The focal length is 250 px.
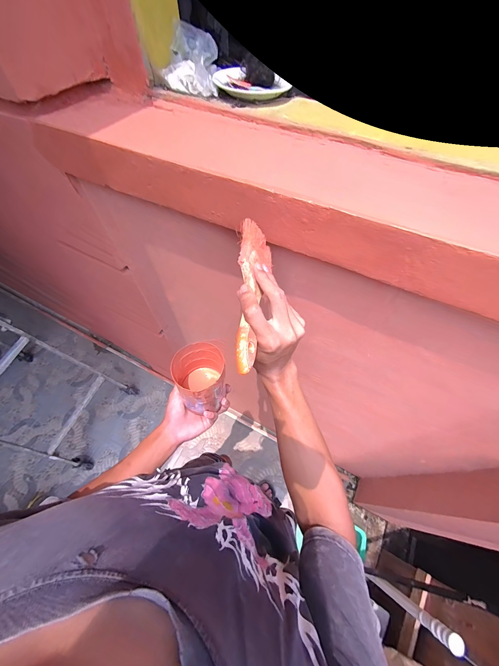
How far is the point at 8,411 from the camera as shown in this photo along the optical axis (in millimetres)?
1385

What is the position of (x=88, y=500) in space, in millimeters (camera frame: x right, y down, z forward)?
(-146, 152, 230)

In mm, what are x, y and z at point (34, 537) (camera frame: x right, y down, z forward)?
(-156, 148, 183)

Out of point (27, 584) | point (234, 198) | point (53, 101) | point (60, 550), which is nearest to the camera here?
point (27, 584)

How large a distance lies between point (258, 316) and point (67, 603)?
0.24m

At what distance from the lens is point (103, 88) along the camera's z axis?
0.47 metres

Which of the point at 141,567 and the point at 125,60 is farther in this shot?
the point at 125,60

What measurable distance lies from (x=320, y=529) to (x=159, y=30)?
79.7cm

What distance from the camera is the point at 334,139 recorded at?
374 mm

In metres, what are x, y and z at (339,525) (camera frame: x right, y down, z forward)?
(0.116, 0.249, 0.328)

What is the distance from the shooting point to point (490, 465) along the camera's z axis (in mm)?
610

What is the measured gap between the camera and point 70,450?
1.31m

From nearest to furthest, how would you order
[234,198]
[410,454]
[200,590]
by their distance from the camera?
[200,590], [234,198], [410,454]

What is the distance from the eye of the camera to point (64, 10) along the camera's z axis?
1.258ft

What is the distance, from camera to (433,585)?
88.0 centimetres

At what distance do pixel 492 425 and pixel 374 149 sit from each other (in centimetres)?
57.3

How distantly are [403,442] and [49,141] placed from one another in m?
1.05

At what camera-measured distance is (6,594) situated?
5.89 inches

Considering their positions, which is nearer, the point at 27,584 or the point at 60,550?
the point at 27,584

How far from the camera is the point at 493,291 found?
283 mm

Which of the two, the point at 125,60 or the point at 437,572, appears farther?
the point at 437,572

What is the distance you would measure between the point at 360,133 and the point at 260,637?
57.1 centimetres

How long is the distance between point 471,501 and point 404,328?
0.65m
